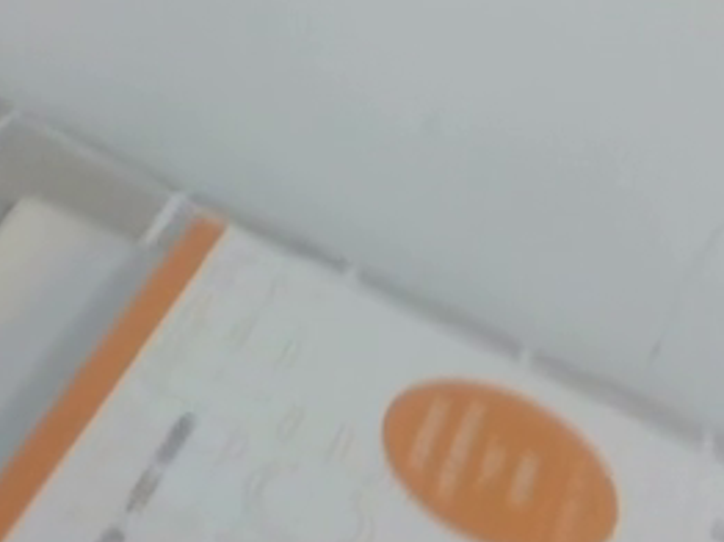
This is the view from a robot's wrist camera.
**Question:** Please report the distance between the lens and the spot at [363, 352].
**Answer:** 14.4 inches.

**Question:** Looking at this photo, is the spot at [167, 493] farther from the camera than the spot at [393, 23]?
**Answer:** No.

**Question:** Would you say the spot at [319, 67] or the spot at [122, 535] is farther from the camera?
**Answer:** The spot at [319, 67].

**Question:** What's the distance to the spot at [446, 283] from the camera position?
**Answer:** 17.3 inches.

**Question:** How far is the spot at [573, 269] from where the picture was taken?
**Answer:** 16.8 inches.

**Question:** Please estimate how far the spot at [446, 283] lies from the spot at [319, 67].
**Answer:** 2.6 inches.

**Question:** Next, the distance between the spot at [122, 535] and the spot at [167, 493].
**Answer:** 0.6 inches.

